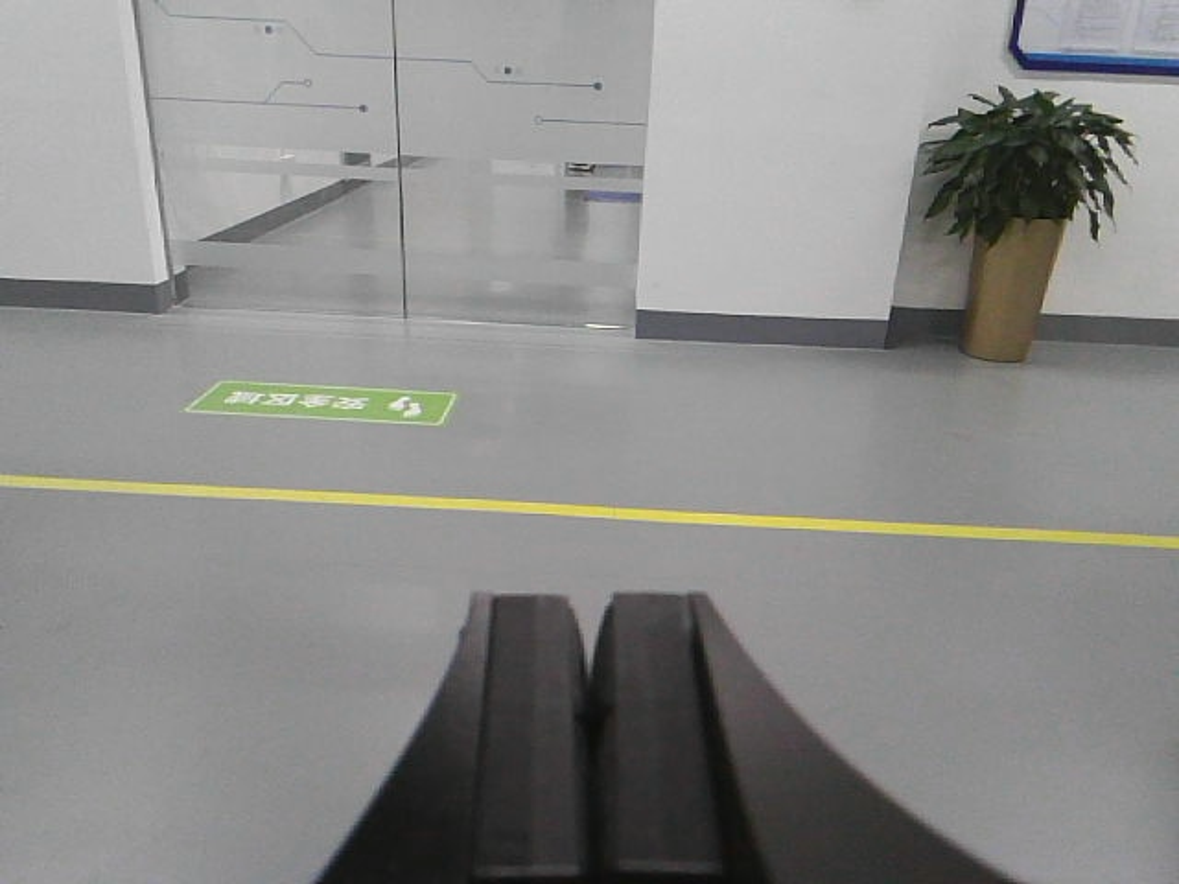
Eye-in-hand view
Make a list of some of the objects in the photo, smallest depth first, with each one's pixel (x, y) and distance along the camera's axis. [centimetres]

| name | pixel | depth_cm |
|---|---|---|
| potted green plant | [1017, 170] | 309.5 |
| blue framed notice board | [1062, 35] | 330.8 |

